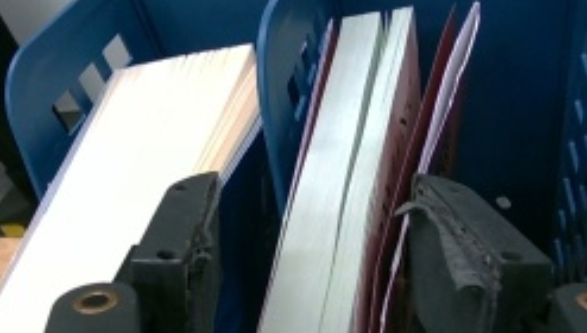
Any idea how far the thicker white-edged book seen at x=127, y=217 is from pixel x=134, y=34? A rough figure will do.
Around 11 cm.
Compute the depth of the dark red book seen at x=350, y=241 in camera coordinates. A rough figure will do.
Roughly 11 cm.
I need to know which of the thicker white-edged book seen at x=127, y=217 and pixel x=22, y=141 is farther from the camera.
My answer is pixel x=22, y=141.
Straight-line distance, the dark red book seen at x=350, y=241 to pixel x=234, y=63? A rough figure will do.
Roughly 9 cm in a straight line.
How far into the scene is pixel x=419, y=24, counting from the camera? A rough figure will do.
It's roughly 19 cm from the lens.
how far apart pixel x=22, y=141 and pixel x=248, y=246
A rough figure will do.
About 8 cm, straight-line.
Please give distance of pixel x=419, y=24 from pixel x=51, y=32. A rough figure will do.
Roughly 13 cm in a straight line.
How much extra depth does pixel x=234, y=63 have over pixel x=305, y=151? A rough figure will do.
Pixel x=234, y=63 sits 5 cm further back.
